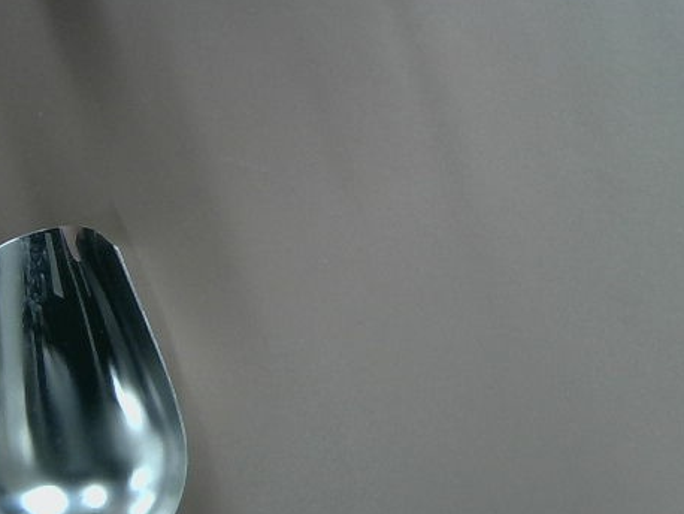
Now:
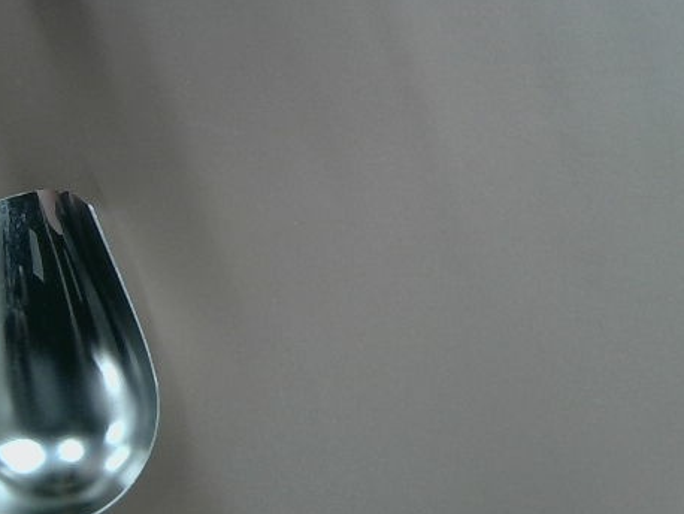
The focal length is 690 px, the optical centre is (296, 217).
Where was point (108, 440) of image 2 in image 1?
[132, 485]
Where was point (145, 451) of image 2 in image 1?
[173, 500]
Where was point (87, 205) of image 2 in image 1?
[112, 245]
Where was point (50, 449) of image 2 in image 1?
[73, 494]
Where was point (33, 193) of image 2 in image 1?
[55, 229]
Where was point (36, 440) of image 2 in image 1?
[59, 485]
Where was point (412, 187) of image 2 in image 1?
[445, 223]
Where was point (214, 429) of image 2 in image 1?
[239, 470]
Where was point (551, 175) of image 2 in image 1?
[588, 212]
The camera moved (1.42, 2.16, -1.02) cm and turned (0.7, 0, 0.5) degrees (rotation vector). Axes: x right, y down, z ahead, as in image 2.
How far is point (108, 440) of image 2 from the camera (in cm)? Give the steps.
Same point in image 1: (132, 485)
Lens distortion: small
Corrected for the turn = (132, 485) rotated by (-0.7, 0, -0.5) degrees = (134, 496)
Parallax in y = 496 - 440 = 56 px
Pixels from centre = 496 - 217 = 279 px
Depth = (focal length * move down - pixels from centre * move ahead) / parallax = (690 * 2.16 - 279 * (-1.02)) / 56 = (1490.4 - (-284.58)) / 56 = 1774.98 / 56 = 31.7 cm
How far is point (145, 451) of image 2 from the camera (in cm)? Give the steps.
Same point in image 1: (173, 500)
Lens distortion: small
Corrected for the turn = (173, 500) rotated by (-0.7, 0, -0.5) degrees = (175, 511)
Parallax in y = 511 - 451 = 60 px
Pixels from centre = 511 - 217 = 294 px
Depth = (focal length * move down - pixels from centre * move ahead) / parallax = (690 * 2.16 - 294 * (-1.02)) / 60 = (1490.4 - (-299.88)) / 60 = 1790.28 / 60 = 29.8 cm
